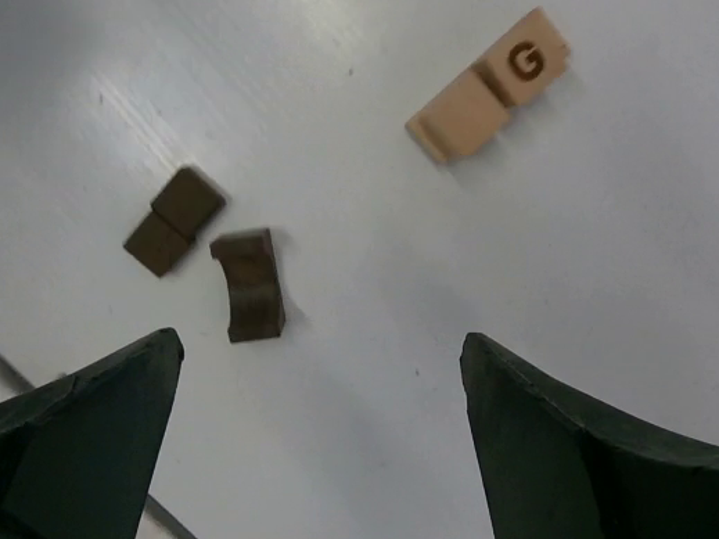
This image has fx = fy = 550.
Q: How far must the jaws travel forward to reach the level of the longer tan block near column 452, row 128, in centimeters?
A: roughly 14.2 centimeters
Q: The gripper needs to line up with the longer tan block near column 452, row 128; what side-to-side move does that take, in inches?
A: right: 2.3 inches
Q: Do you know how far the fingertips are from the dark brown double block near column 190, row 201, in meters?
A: roughly 0.185 meters
